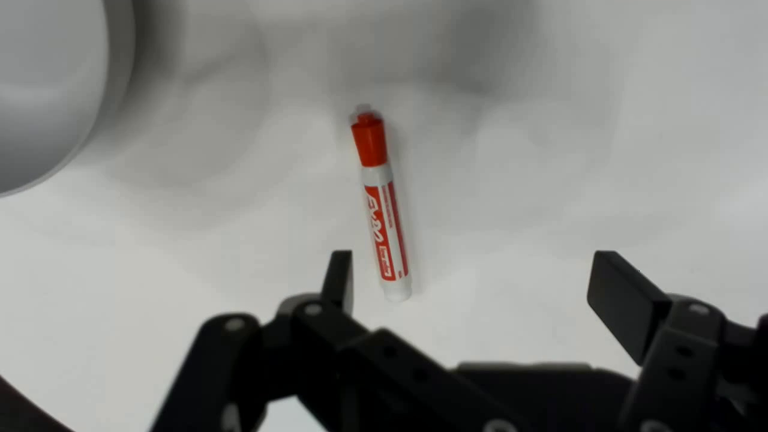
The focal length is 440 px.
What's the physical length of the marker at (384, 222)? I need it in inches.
I'd guess 4.9 in.
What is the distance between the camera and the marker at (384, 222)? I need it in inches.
Looks like 10.4 in.
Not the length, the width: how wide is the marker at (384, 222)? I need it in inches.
That'd be about 0.7 in.
